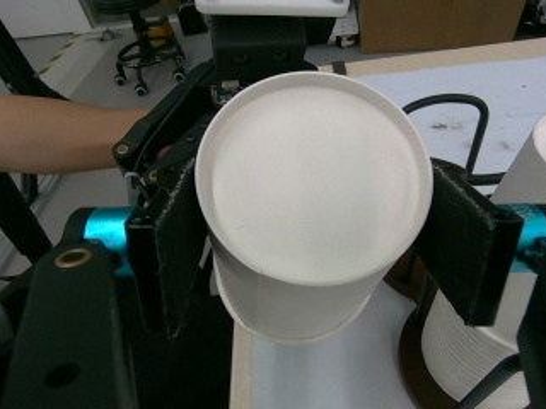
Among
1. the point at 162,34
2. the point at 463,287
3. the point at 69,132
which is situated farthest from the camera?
the point at 162,34

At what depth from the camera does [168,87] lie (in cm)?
197.1

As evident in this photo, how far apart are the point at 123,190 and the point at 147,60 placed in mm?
924

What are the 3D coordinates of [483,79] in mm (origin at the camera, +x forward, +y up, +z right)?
(500, 172, 289)

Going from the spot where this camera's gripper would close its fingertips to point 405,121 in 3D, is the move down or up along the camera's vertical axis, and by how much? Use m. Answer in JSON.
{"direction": "up", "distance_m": 0.029}

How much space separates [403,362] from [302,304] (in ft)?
0.650

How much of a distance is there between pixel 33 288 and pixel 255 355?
0.245 m

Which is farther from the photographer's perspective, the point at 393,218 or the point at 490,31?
the point at 490,31

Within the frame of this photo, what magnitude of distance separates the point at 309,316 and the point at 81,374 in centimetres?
6.8

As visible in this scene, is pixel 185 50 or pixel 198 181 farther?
pixel 185 50

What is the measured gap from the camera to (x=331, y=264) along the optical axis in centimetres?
8.7

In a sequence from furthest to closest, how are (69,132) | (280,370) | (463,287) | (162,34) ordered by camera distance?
(162,34), (69,132), (280,370), (463,287)

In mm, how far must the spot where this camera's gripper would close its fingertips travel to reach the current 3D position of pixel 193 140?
90

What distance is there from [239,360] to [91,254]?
238 mm

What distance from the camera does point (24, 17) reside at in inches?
105.63

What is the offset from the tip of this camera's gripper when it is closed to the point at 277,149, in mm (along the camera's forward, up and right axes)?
(-12, 21, -9)

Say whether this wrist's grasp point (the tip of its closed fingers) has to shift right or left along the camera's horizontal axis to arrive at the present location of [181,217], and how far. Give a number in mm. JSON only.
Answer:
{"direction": "left", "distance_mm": 33}

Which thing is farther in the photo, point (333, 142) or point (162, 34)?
point (162, 34)

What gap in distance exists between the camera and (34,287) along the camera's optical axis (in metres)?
0.064

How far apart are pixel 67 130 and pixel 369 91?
31.6 cm

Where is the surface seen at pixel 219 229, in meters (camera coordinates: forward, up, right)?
(0.092, -0.006, -0.013)

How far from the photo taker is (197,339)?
43.2 cm

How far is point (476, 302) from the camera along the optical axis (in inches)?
3.25

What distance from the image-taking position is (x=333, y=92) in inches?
4.20

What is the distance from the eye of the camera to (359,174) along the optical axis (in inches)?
3.83

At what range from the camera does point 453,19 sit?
5.765 ft

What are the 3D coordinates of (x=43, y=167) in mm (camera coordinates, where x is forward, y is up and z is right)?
(353, 35, -218)
